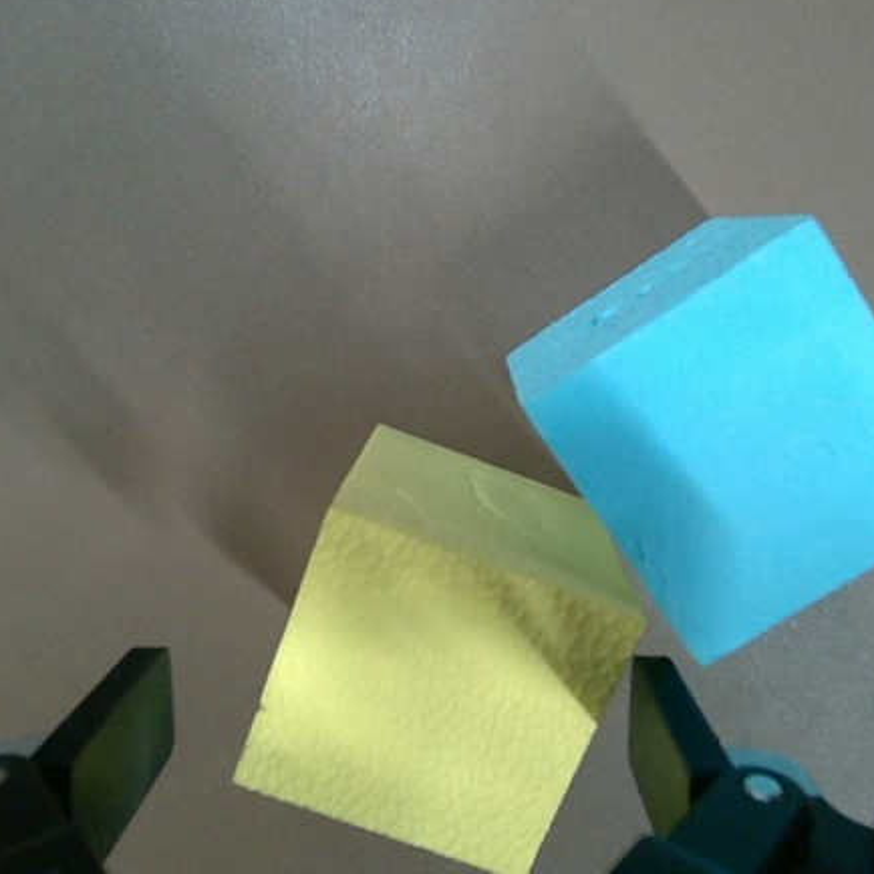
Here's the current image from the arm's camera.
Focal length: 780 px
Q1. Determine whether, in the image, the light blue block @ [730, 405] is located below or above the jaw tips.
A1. Above

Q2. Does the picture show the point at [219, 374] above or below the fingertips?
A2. Above

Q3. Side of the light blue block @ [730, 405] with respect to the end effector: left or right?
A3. Right

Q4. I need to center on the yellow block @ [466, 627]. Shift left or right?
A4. Right

